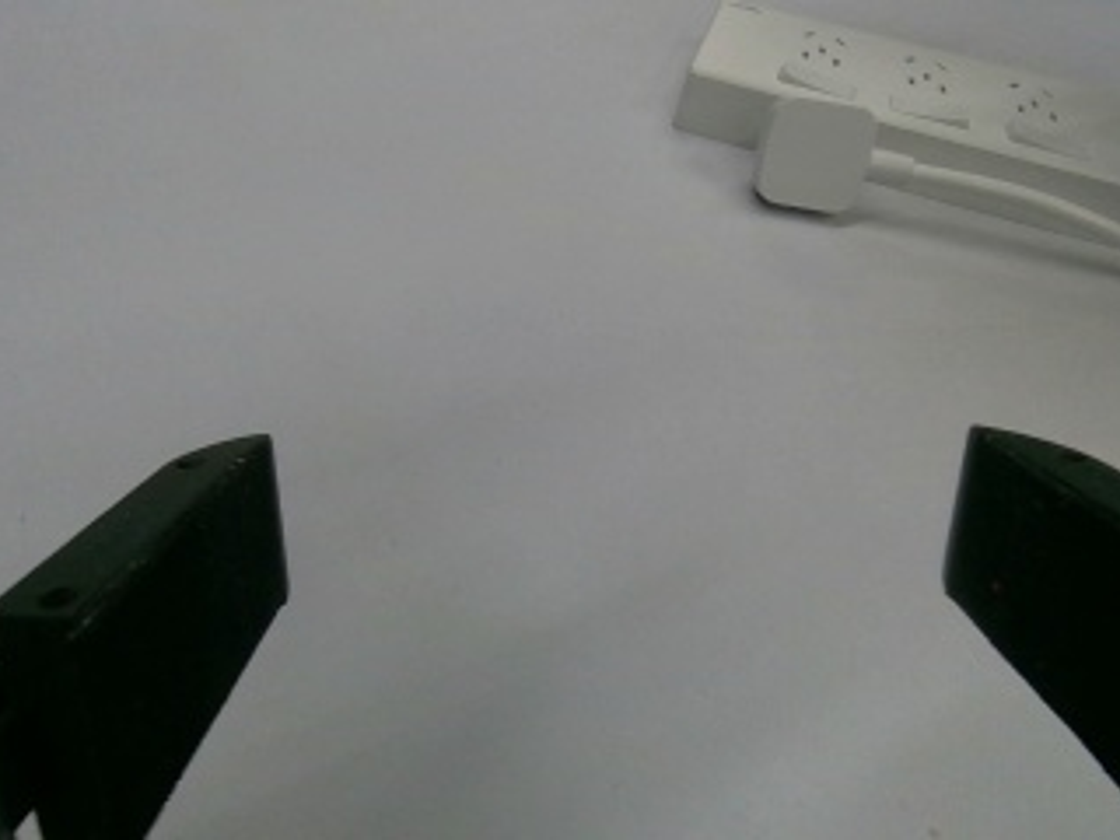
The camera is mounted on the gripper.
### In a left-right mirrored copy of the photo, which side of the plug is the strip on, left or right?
Left

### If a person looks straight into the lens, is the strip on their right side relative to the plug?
No

